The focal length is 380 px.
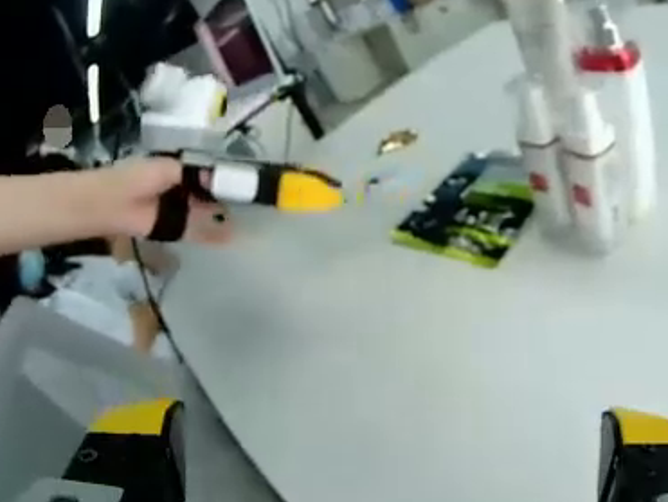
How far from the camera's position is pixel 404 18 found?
8.391ft

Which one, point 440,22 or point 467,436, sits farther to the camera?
point 440,22

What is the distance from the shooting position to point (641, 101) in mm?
163

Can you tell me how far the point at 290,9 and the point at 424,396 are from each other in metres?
4.297

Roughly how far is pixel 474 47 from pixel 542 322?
82.8 cm

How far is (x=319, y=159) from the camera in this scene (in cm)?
64.0

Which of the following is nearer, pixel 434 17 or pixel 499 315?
pixel 499 315

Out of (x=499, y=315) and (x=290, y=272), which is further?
(x=290, y=272)

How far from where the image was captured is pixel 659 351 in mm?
144

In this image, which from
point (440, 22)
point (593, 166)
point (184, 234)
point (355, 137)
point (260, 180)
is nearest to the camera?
point (593, 166)

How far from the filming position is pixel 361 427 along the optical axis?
0.219 metres

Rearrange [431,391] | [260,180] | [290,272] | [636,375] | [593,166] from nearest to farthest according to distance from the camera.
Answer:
[636,375]
[593,166]
[431,391]
[260,180]
[290,272]

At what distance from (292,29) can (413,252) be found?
13.046 ft

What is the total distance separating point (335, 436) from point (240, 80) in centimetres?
83.7

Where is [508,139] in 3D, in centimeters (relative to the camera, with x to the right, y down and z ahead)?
(19.6, -12.7, 38.6)

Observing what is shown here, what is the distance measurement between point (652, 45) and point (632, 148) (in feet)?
1.552

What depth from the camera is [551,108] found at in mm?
190

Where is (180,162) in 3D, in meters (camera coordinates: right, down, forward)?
(-0.123, -0.068, 0.281)

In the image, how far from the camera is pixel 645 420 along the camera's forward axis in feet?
0.222

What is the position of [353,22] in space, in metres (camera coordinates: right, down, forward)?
(0.129, -2.067, 3.005)

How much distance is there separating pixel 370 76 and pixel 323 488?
3.704m

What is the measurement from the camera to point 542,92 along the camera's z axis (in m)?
0.192

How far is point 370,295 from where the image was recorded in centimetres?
31.0
